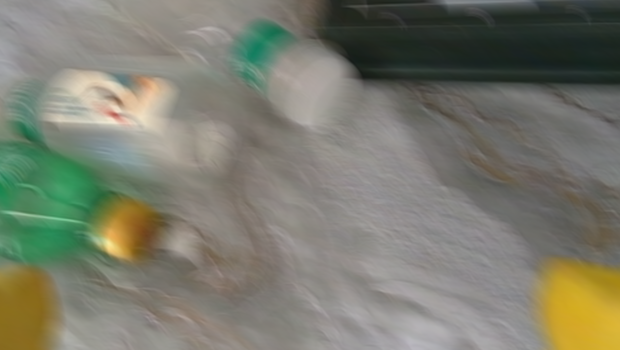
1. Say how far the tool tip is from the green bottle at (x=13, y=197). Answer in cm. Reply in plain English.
About 20.7 centimetres from the green bottle at (x=13, y=197).
